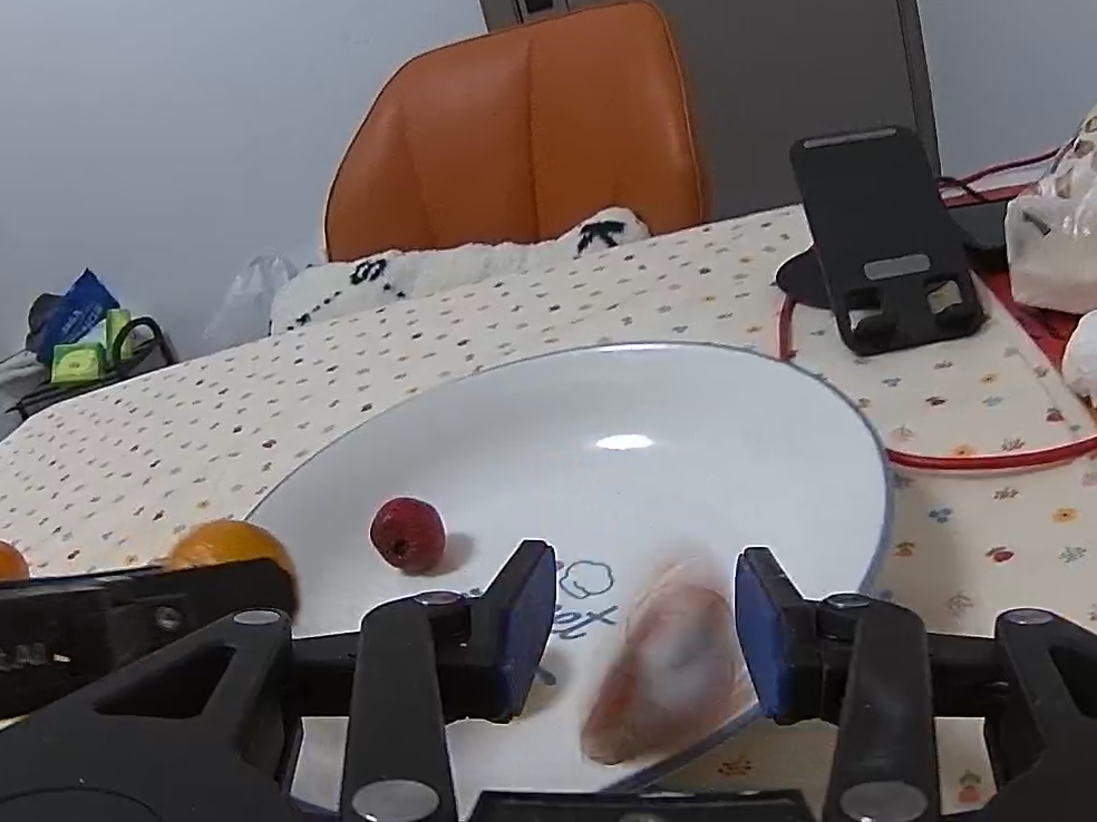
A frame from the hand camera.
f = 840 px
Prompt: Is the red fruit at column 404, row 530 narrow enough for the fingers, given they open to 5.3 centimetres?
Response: Yes

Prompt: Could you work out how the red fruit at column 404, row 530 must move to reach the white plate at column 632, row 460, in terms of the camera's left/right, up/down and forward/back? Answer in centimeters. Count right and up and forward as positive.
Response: [7.5, 2.1, 2.7]

